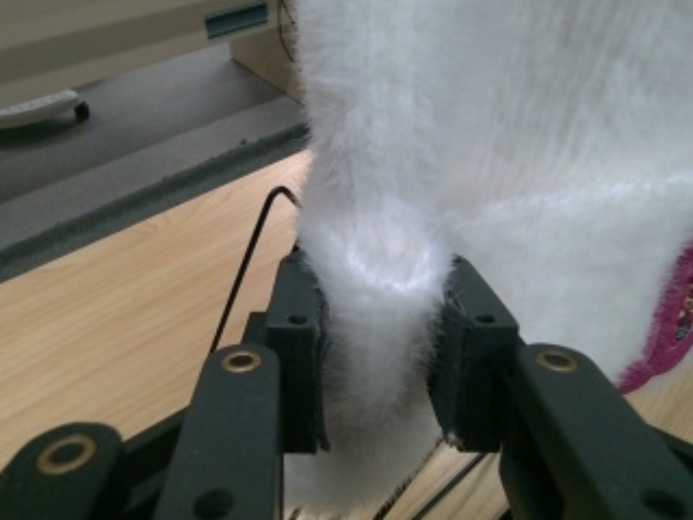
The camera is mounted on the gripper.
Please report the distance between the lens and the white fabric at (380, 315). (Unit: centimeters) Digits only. 8.7
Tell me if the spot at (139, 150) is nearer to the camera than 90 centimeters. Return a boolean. False
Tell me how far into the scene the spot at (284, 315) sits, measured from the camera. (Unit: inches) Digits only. 3.0
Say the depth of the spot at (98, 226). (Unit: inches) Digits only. 51.0
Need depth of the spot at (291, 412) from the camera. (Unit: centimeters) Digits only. 7.6
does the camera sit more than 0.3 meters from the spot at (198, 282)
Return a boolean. True
